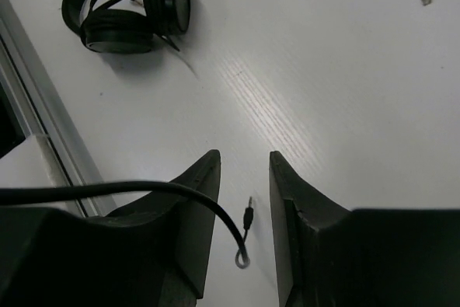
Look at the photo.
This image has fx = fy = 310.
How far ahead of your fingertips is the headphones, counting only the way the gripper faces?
approximately 0.172 metres
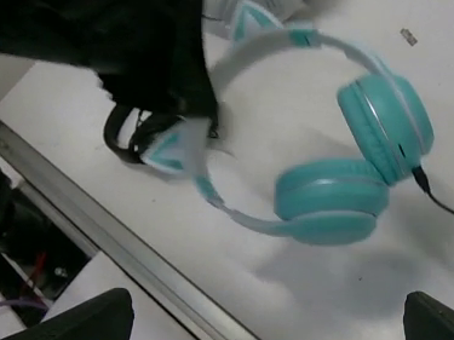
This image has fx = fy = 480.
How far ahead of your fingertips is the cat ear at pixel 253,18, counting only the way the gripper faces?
approximately 0.332 metres
